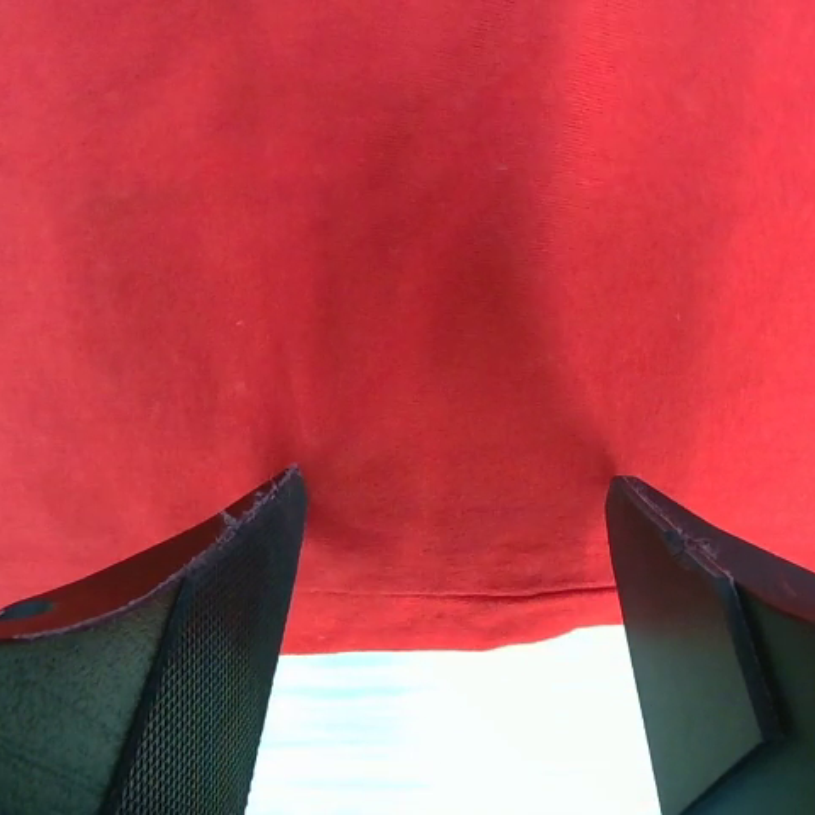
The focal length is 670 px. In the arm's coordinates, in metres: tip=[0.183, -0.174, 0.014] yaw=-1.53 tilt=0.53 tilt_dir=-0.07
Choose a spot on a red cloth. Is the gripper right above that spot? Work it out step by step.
Red cloth: pixel (476, 258)
Going straight down, the gripper lands at: (459, 482)
Offset right in the picture ≈ 0.004 m
Offset up in the picture ≈ 0.051 m
Picture right, in the arm's axes = (cos(yaw), sin(yaw)) = (cos(-1.53), sin(-1.53)) = (0.041, -0.999)
Picture up, in the arm's axes = (-sin(yaw), cos(yaw)) = (0.999, 0.041)
Move = offset right × picture right + offset up × picture up = 0.004 × (0.041, -0.999) + 0.051 × (0.999, 0.041) = (0.051, -0.002) m
Target = tip + move = (0.183, -0.174) + (0.051, -0.002) = (0.234, -0.176) m
Distance to move = √(0.051² + (-0.002)²) = 0.051 m
Lined up (within 0.02 m)? 0.051 ≥ 0.02, so no
